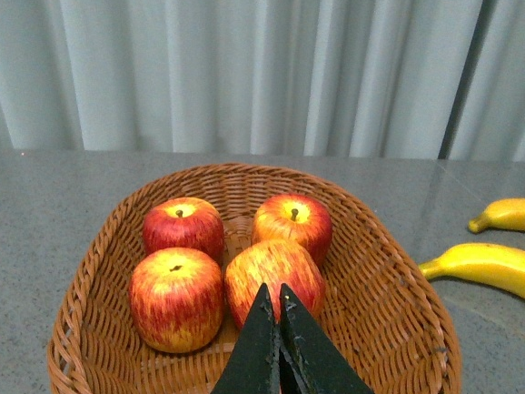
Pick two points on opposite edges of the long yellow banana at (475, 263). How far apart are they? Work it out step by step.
Physical span ≈ 3.7 cm
Edge pixels: (472, 281), (479, 243)
Span in pixels = √((479 - 472)² + (281 - 243)²) = 39 px
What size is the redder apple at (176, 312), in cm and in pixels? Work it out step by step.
Physical span ≈ 7.3 cm
Edge pixels: (176, 247), (176, 352)
Span in pixels = 352 - 247 = 105 px
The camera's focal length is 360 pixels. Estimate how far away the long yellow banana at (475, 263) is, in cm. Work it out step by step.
Depth = focal length · physical span / span in pixels = 360 · 3.7 / 39 = 34.2 cm
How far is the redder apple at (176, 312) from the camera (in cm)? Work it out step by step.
Depth = focal length · physical span / span in pixels = 360 · 7.3 / 105 = 25.0 cm
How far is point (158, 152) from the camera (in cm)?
65.4
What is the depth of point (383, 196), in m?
0.51
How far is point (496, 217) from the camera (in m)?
0.43
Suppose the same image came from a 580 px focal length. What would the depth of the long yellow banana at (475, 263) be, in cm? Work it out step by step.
Depth = focal length · physical span / span in pixels = 580 · 3.7 / 39 = 55.0 cm
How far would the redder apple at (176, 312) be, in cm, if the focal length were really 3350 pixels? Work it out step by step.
Depth = focal length · physical span / span in pixels = 3350 · 7.3 / 105 = 232.9 cm
